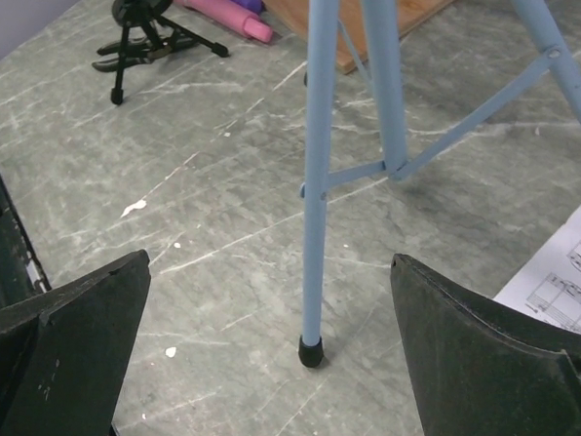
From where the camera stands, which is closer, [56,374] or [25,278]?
[56,374]

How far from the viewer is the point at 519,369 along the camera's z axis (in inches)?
2.72

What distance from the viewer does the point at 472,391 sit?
8.6 centimetres

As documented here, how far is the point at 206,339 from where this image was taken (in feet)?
1.225

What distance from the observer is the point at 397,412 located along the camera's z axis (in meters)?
0.307

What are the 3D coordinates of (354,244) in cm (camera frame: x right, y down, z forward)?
(5.7, 2.3, 37.9)

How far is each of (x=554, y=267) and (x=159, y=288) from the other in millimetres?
341

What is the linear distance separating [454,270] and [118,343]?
0.287m

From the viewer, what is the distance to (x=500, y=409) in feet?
0.246

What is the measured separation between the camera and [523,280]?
0.321 meters

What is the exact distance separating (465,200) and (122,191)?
1.213 ft

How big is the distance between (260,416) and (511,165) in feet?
0.986

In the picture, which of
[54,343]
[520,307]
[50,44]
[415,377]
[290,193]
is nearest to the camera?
[54,343]

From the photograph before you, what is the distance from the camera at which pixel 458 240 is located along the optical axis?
0.355m

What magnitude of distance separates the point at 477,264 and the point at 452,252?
0.82 inches

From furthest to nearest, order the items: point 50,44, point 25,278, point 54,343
point 50,44 > point 25,278 > point 54,343

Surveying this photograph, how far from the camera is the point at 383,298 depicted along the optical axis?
34.8cm

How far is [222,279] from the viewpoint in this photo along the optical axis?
398mm

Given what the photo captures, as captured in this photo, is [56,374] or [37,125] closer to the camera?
[56,374]

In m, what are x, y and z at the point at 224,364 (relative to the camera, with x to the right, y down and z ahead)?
(-0.056, 0.123, 0.358)

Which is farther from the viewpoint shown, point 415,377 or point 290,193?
point 290,193

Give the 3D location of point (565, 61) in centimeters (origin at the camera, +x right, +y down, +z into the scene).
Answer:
(16.9, -9.6, 25.8)

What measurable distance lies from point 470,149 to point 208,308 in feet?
0.928
